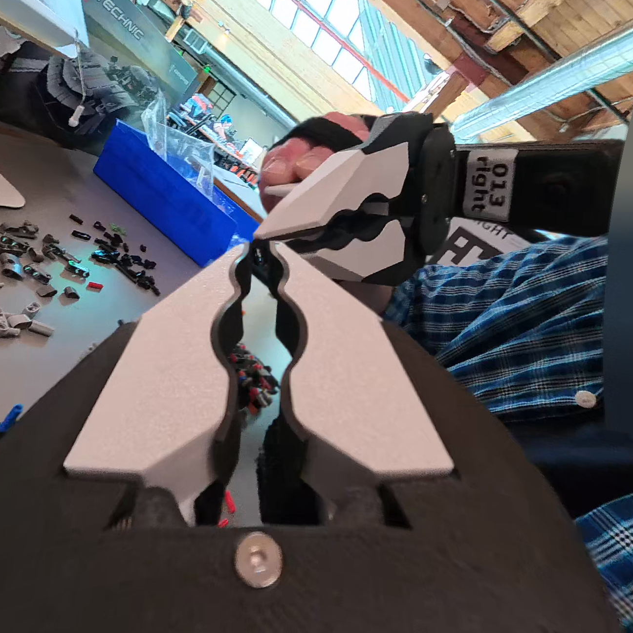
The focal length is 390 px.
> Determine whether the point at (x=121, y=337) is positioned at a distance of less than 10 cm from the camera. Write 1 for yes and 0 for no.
1
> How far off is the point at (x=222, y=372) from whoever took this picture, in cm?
8.0 cm
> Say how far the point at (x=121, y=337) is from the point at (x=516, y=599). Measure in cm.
8.0 cm
